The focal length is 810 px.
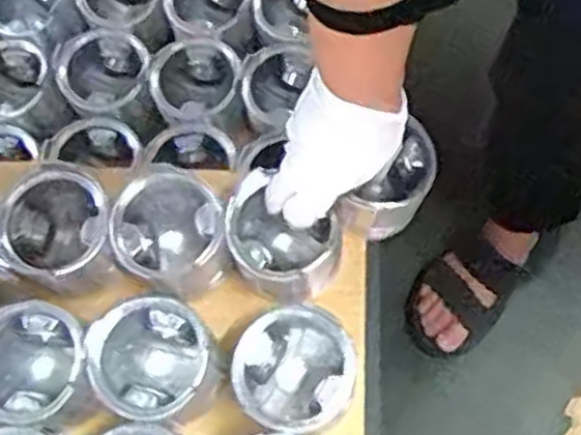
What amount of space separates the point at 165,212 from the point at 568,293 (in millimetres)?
703

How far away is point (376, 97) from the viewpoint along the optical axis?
1.823 feet

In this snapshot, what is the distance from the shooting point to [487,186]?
39.68 inches

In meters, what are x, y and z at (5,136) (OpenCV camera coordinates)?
(-0.263, -0.076, 0.762)

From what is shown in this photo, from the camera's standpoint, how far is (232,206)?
608mm

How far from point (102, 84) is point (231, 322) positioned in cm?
29.4

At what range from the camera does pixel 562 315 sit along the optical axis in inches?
44.76

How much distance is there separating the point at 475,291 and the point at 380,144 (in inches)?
23.37

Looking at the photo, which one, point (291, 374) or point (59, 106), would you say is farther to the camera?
point (59, 106)

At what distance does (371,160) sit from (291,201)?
0.219ft

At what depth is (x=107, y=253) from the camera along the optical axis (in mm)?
630

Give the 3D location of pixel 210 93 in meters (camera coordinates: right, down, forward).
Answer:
(-0.079, -0.123, 0.809)

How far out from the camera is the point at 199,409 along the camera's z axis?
2.085 ft

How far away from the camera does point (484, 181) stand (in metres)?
1.00

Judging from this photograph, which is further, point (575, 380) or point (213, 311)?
point (575, 380)

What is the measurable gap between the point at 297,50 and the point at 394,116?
0.23m

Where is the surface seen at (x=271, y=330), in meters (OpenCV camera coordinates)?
(-0.013, 0.080, 0.587)

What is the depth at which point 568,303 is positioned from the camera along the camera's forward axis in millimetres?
1139

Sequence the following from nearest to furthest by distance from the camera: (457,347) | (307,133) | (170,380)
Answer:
1. (307,133)
2. (170,380)
3. (457,347)

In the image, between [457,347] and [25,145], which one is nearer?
[25,145]

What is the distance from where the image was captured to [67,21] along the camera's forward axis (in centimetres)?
78.1

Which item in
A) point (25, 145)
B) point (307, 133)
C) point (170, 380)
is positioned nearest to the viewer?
point (307, 133)

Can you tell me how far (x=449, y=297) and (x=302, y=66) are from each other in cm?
45.9
